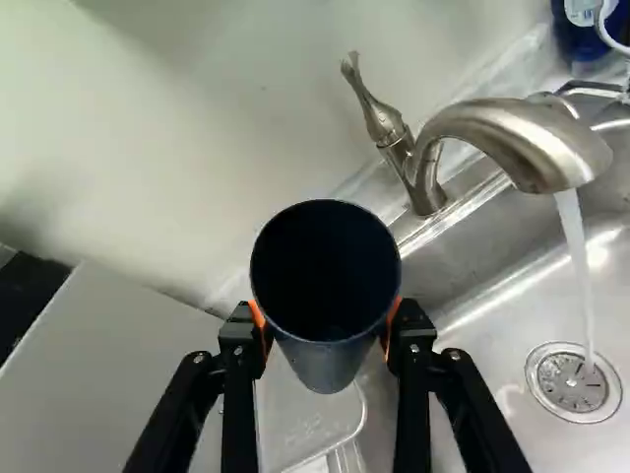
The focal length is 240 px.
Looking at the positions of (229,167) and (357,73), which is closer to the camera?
(357,73)

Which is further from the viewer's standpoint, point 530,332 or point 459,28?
point 530,332

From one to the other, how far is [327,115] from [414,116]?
0.16 m

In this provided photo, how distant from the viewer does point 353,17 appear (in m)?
0.32

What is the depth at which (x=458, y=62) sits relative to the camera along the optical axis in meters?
0.38

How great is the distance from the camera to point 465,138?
0.18 m

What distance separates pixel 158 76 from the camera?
312 mm

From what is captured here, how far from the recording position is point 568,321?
1.239ft

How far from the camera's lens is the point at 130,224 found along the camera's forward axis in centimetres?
42.2

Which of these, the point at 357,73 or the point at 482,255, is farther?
the point at 482,255

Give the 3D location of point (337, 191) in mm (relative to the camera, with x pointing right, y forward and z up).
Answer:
(26, 462, 107)

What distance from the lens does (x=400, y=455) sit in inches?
3.16

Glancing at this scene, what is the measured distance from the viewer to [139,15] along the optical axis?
10.74 inches

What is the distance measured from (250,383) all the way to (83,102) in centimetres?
43.9

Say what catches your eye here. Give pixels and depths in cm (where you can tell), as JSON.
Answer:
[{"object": "dark cup", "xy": [327, 357]}, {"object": "faucet", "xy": [522, 137], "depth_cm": 15.1}, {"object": "sink", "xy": [512, 370], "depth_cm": 39.0}]

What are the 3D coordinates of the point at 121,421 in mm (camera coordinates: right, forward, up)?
(-255, 288, -220)

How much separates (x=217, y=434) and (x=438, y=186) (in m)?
0.52

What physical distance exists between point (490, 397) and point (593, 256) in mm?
502
